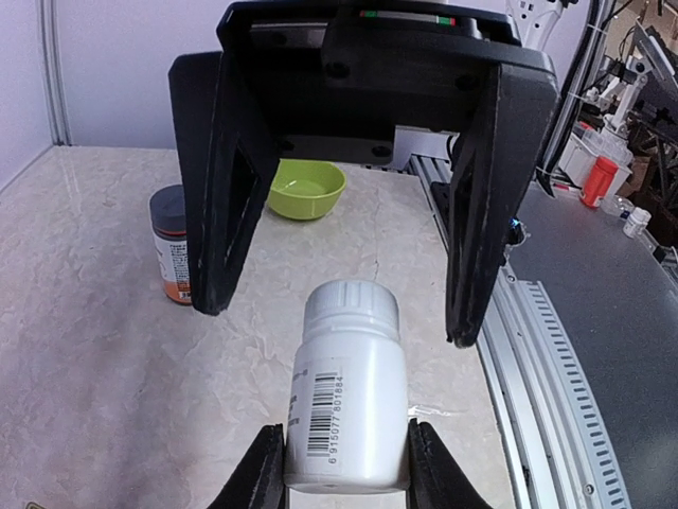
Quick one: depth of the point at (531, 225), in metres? Looks like 0.570 m.
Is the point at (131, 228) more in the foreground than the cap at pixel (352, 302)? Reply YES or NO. NO
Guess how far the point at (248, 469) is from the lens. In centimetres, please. It's 7.0 cm away.
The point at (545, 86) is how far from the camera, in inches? Maybe 3.3 in.
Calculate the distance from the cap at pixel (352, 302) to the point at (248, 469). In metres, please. Around 0.050 m, point to point.
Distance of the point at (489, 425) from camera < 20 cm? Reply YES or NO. NO
